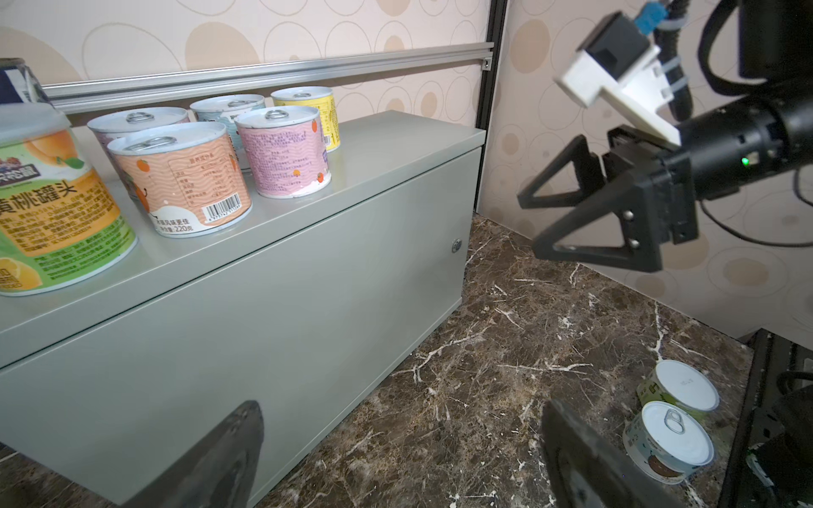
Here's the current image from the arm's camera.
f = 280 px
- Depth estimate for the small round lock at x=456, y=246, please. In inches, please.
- The small round lock at x=456, y=246 sits about 20.1 in away.
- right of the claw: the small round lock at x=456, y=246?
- yep
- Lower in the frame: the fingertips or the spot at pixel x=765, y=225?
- The fingertips are lower in the frame.
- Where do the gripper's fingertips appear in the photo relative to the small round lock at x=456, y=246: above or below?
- The gripper's fingertips appear below the small round lock at x=456, y=246 in the photo.
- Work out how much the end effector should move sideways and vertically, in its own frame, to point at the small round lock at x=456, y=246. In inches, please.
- To center the small round lock at x=456, y=246 on the tool axis, the gripper moves 4.0 in right and 5.1 in down.
